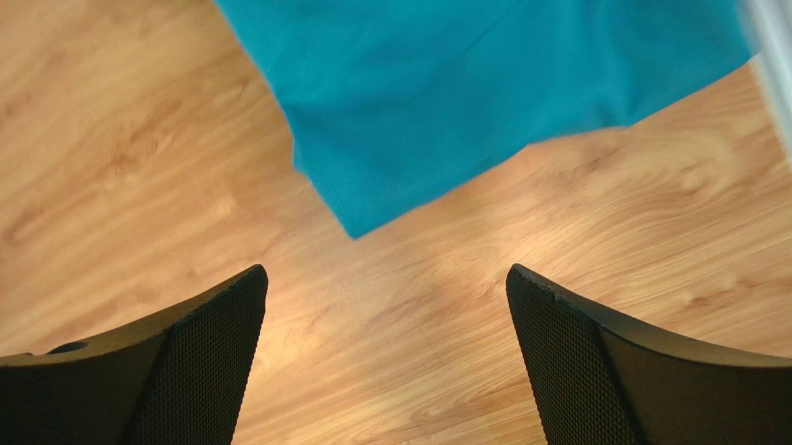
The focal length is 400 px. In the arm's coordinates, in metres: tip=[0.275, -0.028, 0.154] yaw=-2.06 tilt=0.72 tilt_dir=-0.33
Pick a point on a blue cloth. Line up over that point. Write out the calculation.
Blue cloth: at (422, 85)
Where the gripper would land: (419, 212)
Offset right in the picture ≈ 0.004 m
Offset up in the picture ≈ 0.082 m
Picture right, in the arm's axes = (cos(yaw), sin(yaw)) = (cos(-2.06), sin(-2.06)) = (-0.470, -0.883)
Picture up, in the arm's axes = (-sin(yaw), cos(yaw)) = (0.883, -0.470)
Move = offset right × picture right + offset up × picture up = 0.004 × (-0.470, -0.883) + 0.082 × (0.883, -0.470) = (0.071, -0.042) m
Goal = tip + move = (0.275, -0.028) + (0.071, -0.042) = (0.346, -0.070) m
Distance to move = √(0.071² + (-0.042)²) = 0.082 m
Already lined up (within 0.02 m)? 0.082 ≥ 0.02, so no
